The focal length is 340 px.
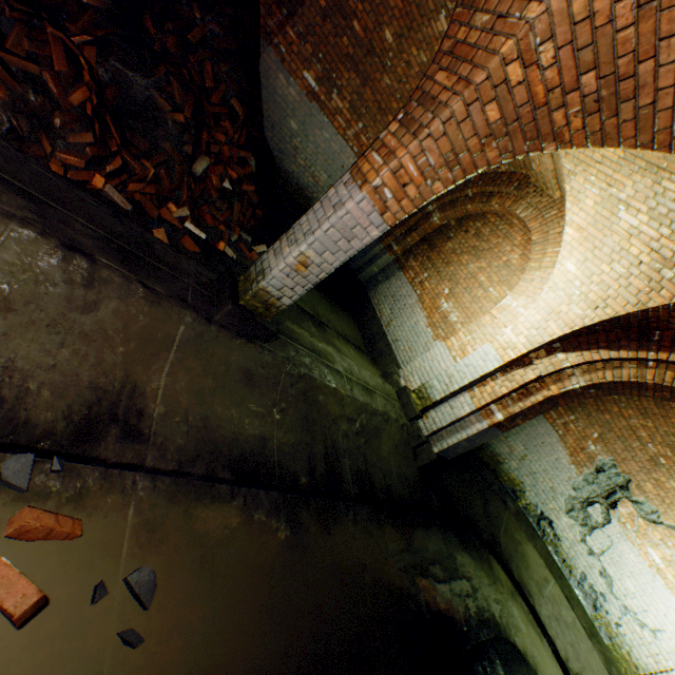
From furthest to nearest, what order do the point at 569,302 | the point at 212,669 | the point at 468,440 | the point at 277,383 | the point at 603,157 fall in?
the point at 468,440 > the point at 569,302 > the point at 603,157 > the point at 277,383 > the point at 212,669

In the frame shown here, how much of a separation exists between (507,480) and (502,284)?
4710 millimetres

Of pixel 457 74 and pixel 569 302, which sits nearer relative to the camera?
pixel 457 74

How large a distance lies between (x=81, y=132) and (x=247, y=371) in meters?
2.69

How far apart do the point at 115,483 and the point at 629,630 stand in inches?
403

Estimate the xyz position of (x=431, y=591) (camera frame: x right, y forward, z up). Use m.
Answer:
(1.24, 4.45, -3.34)

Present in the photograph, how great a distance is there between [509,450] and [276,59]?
9.12m

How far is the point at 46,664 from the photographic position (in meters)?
1.59

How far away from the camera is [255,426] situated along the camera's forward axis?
11.0 ft

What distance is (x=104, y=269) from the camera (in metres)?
2.58

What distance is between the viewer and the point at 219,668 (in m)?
2.12

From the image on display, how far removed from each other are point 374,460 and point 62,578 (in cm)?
371

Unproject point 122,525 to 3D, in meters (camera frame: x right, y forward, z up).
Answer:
(-1.36, 2.14, -1.20)

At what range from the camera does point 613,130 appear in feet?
8.00

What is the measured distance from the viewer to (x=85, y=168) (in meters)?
3.25

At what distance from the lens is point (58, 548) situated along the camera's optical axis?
1.85 meters

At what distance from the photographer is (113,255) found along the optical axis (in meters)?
2.72

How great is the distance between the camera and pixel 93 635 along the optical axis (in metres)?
1.76

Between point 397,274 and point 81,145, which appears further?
point 397,274

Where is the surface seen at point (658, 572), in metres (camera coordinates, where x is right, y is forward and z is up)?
(6.62, 6.96, -4.84)

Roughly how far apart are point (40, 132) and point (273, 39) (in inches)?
183

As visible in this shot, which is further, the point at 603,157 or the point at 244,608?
the point at 603,157

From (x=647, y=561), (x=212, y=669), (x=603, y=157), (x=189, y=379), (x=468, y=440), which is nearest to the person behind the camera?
(x=212, y=669)
